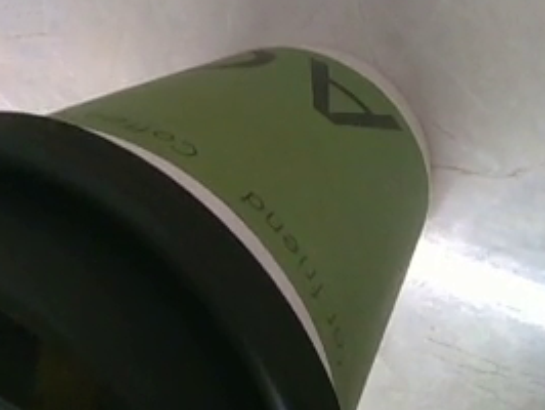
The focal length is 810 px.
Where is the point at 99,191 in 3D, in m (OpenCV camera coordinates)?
(-0.021, -0.002, 0.094)

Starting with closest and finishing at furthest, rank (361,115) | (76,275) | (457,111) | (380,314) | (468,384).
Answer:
1. (76,275)
2. (380,314)
3. (361,115)
4. (457,111)
5. (468,384)

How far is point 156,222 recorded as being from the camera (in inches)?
3.66

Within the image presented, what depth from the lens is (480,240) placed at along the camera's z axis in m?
0.197

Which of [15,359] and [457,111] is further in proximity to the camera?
[457,111]

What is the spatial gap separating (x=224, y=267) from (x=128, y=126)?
0.095ft

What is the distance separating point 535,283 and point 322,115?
0.263 ft

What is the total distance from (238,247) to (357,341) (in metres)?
0.035

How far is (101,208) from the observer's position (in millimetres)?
95

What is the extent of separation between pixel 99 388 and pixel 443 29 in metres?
0.124

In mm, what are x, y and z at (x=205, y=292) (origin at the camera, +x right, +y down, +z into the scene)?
(-8, 10, 92)

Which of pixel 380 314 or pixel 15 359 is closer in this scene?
pixel 15 359

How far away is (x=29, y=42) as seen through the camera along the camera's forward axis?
228mm

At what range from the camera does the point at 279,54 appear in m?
0.174

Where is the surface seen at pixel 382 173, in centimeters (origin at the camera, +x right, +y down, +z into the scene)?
(2.0, -0.6, 15.1)

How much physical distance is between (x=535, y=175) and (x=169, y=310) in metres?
0.117

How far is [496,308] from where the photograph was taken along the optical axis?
0.202 m

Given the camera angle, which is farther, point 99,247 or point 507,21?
point 507,21

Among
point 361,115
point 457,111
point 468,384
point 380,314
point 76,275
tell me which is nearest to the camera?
point 76,275

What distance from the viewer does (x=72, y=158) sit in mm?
96

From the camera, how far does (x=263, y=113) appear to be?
133mm

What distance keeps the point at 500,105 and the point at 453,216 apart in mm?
30

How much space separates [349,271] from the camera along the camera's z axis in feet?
0.403
